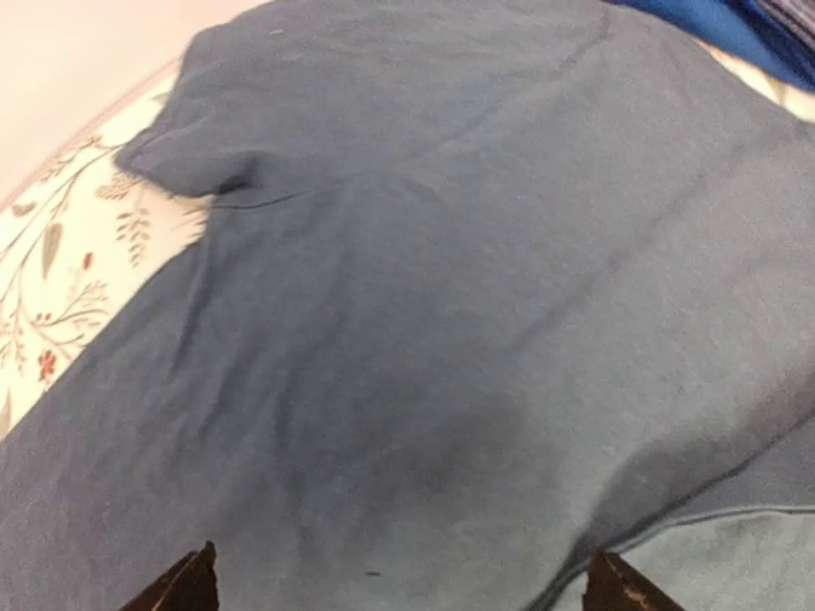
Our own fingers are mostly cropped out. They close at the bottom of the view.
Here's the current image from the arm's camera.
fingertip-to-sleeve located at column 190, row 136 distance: 21cm
